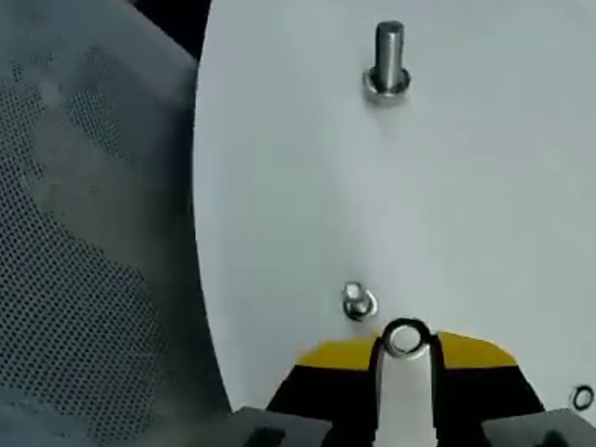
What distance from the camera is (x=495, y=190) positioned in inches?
7.88

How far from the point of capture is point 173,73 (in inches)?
11.44

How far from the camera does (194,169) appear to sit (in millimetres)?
256

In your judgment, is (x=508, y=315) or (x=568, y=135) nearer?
(x=508, y=315)

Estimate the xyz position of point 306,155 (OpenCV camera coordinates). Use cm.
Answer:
(0.6, -4.9, 23.9)

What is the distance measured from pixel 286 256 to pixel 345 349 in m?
0.120

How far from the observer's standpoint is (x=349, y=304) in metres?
0.195

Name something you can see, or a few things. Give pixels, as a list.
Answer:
- shiny ring washer (405, 339)

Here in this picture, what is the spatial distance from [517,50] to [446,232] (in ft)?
0.729

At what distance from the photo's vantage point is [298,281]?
0.681 feet

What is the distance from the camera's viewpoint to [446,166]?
0.703 feet

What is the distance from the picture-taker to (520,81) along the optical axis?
0.750ft

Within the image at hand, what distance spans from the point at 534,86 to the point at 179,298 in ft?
1.178

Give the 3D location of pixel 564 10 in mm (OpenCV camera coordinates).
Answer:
(337, -290, 259)

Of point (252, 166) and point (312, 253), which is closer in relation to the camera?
point (312, 253)

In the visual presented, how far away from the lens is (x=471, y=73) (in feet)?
0.789

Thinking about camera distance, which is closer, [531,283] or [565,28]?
[531,283]

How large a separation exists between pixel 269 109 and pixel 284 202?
0.088 m
